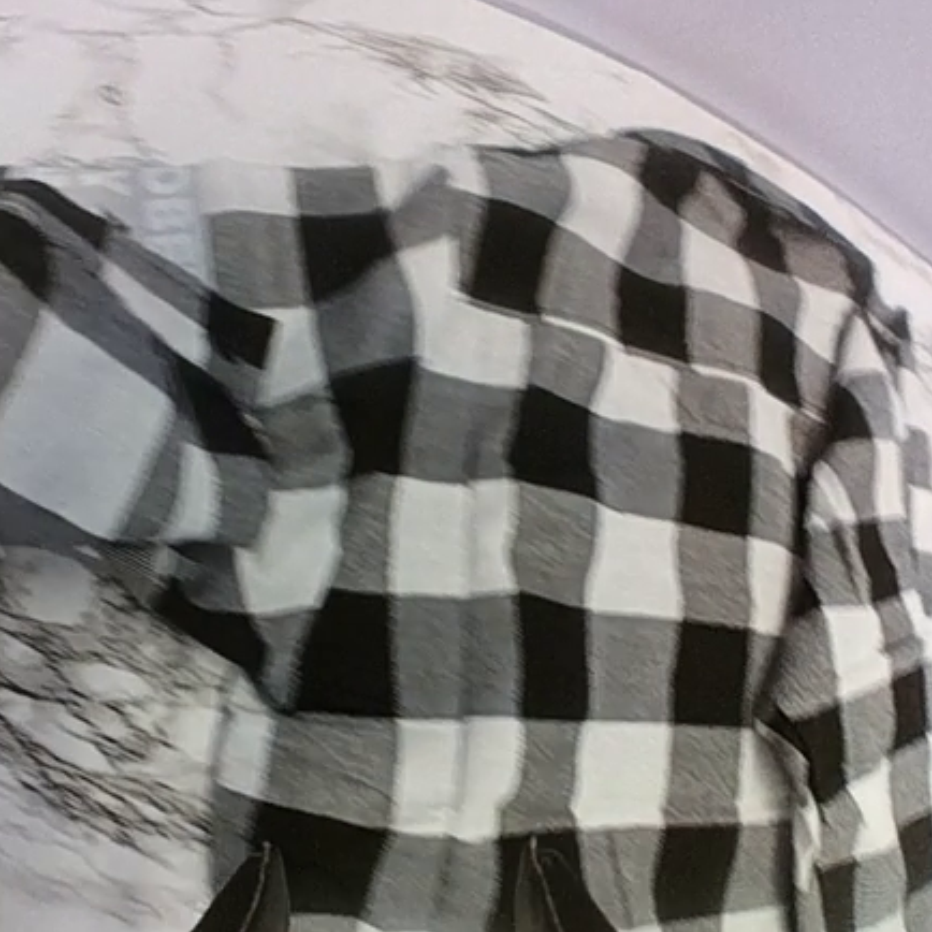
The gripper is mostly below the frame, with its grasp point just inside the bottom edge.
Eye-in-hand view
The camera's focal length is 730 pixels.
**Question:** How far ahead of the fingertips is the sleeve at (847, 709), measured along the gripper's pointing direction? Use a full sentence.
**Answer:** The approach depth from the fingertips to the sleeve at (847, 709) is about 5.3in.

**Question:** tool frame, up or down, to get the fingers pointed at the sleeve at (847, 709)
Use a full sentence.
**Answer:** For pointing at the sleeve at (847, 709), the required vertical shift in the gripper's own frame is down.

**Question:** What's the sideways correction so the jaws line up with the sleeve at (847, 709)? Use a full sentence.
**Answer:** Taken left-right from the claw, the sleeve at (847, 709) is located 7.3in to the right.

